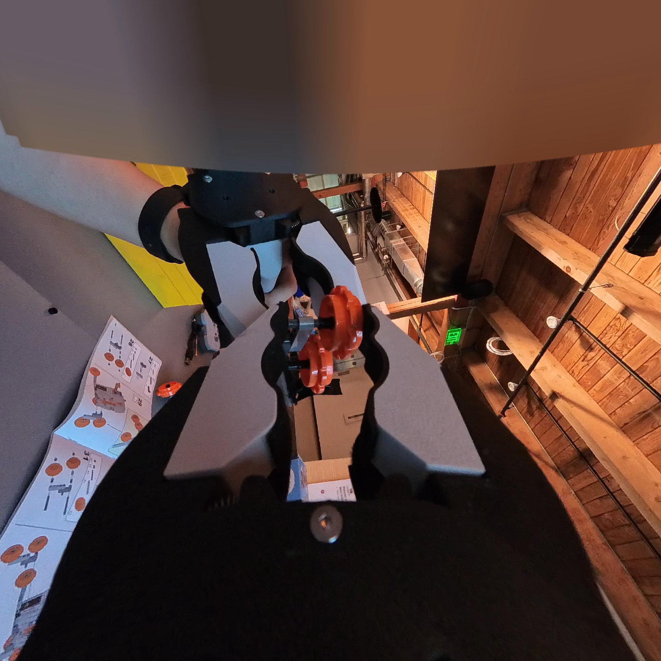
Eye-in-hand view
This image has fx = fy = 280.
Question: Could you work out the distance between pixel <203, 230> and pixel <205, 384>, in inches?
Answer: 4.5 inches.

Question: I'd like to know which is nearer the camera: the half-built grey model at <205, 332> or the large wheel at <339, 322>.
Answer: The large wheel.

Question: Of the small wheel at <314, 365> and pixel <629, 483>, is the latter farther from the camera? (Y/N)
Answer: Y.

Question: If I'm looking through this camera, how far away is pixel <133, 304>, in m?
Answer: 0.474 metres.

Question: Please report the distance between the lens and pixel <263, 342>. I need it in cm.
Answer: 10.5 centimetres.

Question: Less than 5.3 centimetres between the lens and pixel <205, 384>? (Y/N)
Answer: N.

